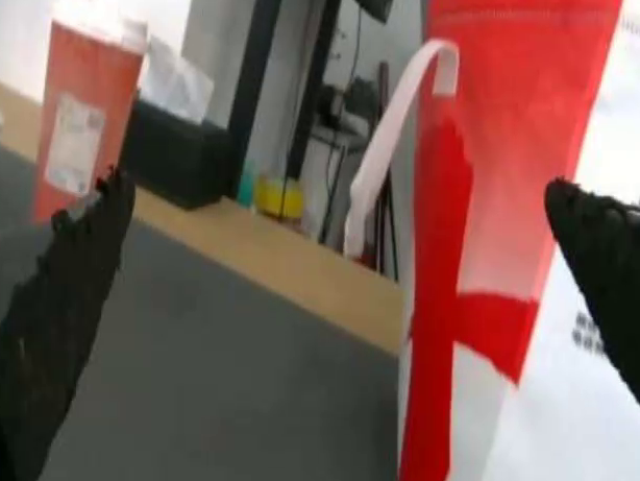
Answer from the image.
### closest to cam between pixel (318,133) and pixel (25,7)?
Pixel (25,7).

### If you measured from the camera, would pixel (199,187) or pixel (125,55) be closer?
Pixel (125,55).

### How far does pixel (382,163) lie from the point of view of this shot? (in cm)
32.1 cm.

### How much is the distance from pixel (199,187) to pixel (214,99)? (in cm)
32.5 cm.

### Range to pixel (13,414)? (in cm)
7.8 cm.

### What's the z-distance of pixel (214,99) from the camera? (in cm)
107.1 cm.

